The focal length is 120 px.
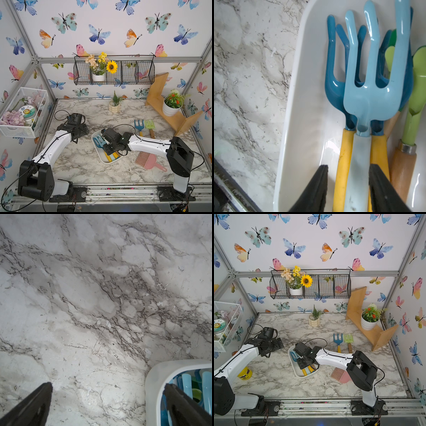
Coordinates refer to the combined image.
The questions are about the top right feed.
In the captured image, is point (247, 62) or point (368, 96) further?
point (247, 62)

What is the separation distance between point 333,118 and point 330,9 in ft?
0.38

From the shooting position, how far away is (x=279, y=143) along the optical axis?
0.20 metres

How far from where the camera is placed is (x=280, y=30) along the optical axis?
19.5 cm

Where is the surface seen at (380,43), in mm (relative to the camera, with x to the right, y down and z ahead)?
(74, -71, 132)

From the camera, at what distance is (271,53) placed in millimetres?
203

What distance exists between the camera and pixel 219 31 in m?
0.24

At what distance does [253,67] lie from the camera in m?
0.22

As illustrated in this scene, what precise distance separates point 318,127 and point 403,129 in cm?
10.5

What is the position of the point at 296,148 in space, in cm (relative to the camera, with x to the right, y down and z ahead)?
(-2.3, 4.1, 13.2)

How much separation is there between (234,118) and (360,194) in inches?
8.83

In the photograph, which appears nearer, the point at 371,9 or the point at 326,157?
the point at 371,9

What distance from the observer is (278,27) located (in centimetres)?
19.7

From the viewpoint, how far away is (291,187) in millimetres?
131

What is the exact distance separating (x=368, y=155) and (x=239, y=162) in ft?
0.71

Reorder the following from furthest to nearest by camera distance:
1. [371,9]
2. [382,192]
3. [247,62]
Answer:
[247,62] → [371,9] → [382,192]

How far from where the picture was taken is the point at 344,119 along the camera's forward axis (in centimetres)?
16.1
